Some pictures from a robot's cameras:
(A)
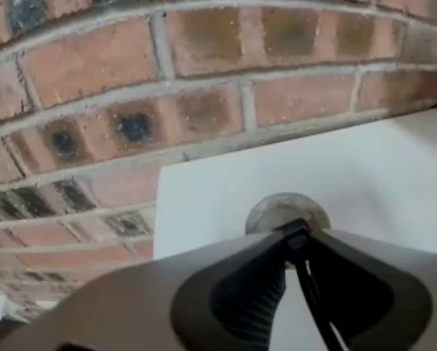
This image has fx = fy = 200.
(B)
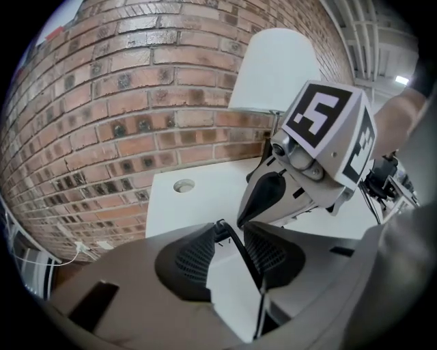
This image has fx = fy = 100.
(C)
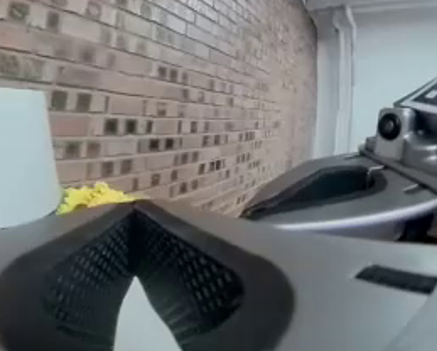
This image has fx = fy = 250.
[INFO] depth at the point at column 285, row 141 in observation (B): 9.1 centimeters
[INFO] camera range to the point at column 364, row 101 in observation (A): 17.2 centimeters
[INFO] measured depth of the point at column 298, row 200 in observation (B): 8.6 centimeters
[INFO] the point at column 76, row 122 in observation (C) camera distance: 54.1 centimeters
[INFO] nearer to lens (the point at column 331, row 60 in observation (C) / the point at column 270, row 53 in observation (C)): the point at column 270, row 53 in observation (C)
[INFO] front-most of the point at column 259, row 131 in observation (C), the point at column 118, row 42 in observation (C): the point at column 118, row 42 in observation (C)
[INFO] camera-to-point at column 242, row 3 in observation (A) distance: 10.8 centimeters
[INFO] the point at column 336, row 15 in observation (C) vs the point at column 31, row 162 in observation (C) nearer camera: the point at column 31, row 162 in observation (C)
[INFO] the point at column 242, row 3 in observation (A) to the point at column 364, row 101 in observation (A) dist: 17.1 centimeters
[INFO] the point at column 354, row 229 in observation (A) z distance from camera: 11.7 centimeters
